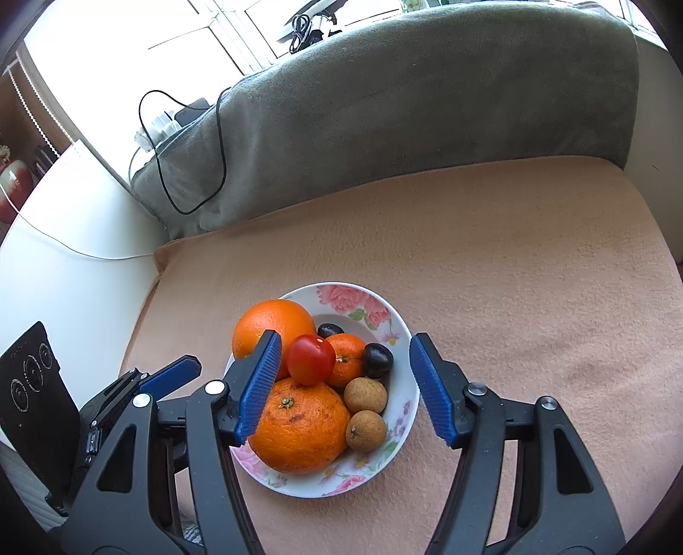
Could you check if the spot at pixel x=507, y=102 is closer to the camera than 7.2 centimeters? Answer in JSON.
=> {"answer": false}
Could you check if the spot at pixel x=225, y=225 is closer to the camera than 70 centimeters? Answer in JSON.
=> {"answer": true}
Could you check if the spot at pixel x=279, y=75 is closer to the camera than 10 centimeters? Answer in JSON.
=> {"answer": false}
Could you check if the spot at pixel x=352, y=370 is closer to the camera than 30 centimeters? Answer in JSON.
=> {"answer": true}
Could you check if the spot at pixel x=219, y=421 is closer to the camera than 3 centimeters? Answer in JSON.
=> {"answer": false}
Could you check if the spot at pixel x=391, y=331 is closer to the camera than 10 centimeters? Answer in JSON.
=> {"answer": false}
